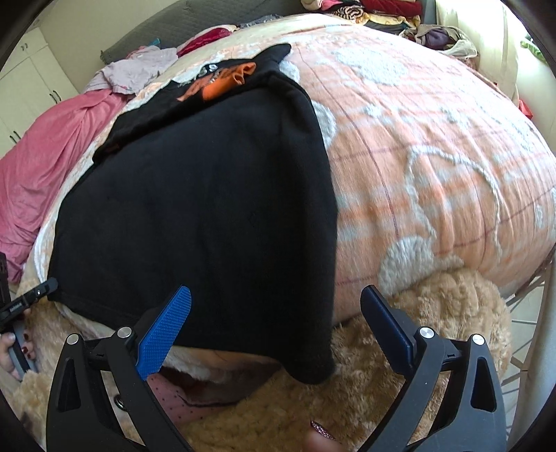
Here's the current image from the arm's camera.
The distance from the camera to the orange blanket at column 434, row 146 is 11.7 cm.
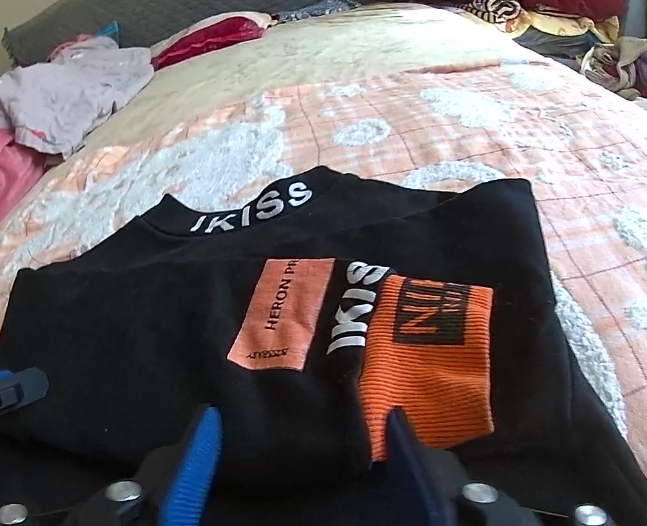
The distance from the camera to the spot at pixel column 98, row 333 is 20.6 cm.
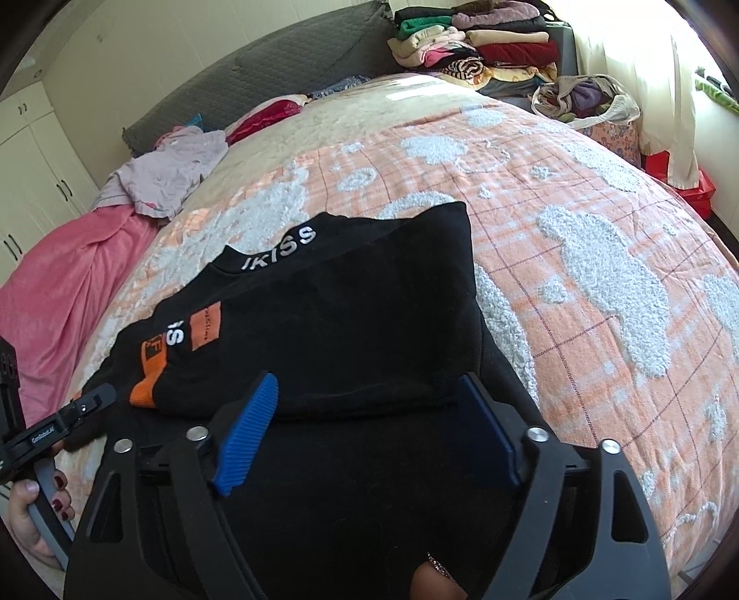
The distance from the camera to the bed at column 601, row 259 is 17.0 cm.
